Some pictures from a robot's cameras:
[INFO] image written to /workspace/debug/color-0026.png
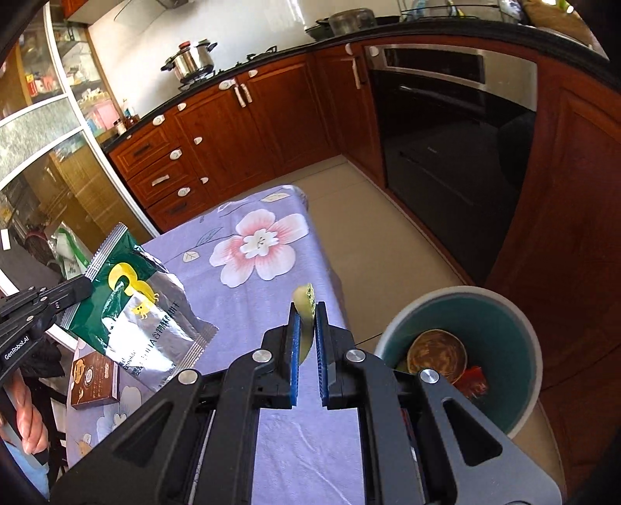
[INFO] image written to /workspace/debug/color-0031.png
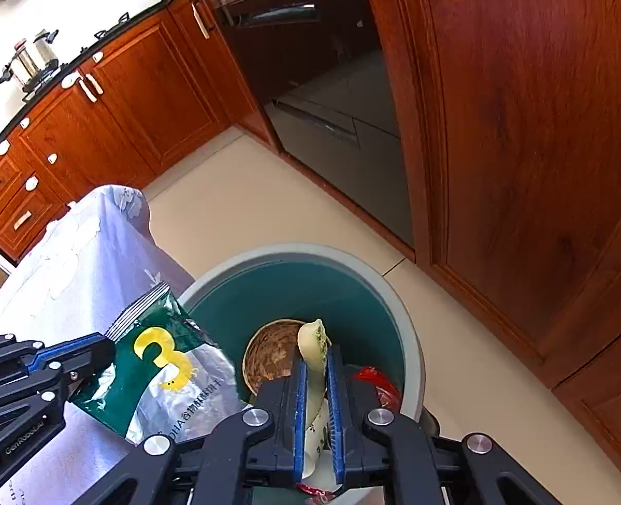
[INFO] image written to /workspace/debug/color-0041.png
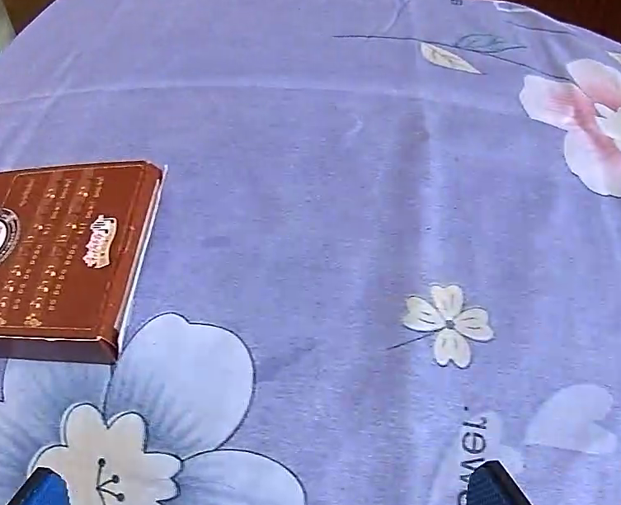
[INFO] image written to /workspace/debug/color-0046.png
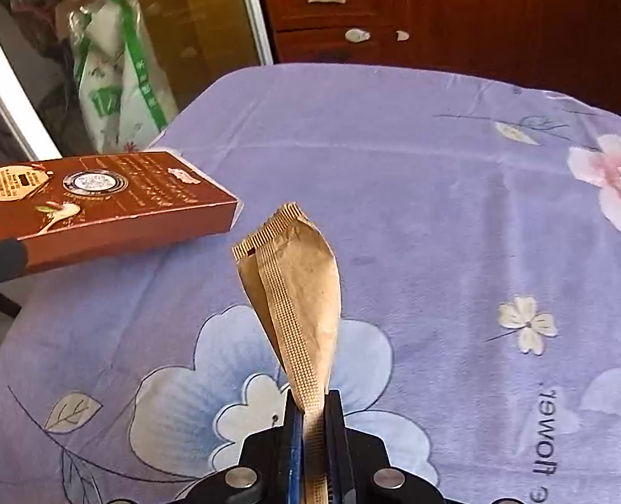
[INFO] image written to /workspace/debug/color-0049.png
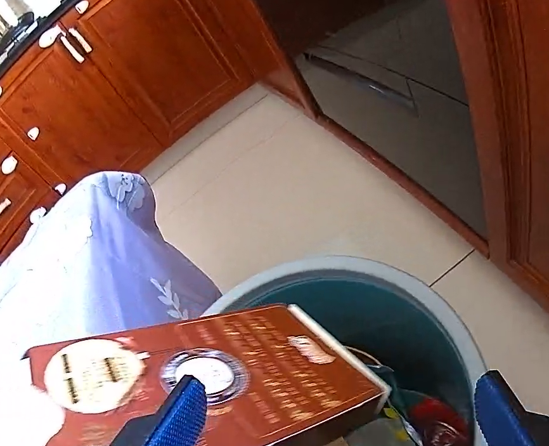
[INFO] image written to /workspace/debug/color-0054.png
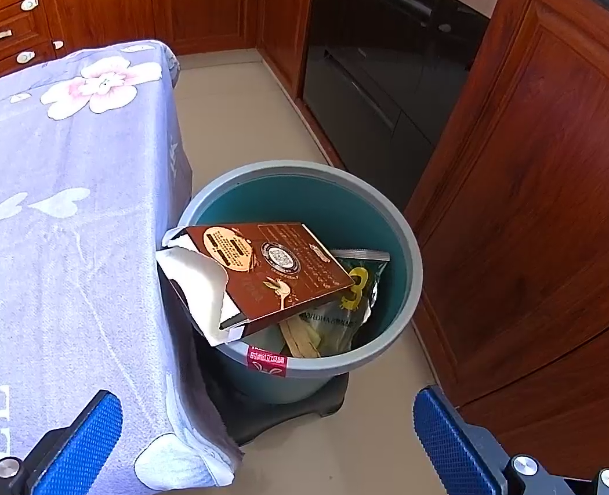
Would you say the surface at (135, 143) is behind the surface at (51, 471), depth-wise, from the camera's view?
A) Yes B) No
A
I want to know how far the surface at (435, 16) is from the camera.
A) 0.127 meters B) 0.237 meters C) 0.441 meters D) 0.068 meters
C
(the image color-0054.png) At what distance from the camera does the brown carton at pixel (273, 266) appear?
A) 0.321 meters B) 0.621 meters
A
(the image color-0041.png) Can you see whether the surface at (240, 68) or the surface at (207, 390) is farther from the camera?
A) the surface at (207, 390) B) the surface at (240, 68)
B
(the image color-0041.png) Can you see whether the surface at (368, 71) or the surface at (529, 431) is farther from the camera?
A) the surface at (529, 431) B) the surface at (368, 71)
B
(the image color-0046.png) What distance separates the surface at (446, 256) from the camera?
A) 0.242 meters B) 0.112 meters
A
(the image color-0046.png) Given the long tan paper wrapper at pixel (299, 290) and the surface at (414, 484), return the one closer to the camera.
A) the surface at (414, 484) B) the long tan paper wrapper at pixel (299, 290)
A
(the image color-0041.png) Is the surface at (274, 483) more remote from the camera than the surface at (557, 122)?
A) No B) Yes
A
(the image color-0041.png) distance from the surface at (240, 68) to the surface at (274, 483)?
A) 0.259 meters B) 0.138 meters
A
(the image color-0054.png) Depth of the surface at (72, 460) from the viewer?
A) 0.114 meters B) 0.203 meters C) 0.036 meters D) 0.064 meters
D
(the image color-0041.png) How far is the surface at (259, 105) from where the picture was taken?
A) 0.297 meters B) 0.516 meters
A
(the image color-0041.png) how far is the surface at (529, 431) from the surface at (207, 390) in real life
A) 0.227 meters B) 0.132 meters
B
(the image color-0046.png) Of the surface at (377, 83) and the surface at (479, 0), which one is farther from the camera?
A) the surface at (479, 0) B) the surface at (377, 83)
A
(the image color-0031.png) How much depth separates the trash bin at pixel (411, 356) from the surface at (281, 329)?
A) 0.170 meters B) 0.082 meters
A
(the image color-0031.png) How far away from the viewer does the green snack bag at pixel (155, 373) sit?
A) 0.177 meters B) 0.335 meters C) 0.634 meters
A
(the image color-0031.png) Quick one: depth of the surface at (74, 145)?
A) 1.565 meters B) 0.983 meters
B
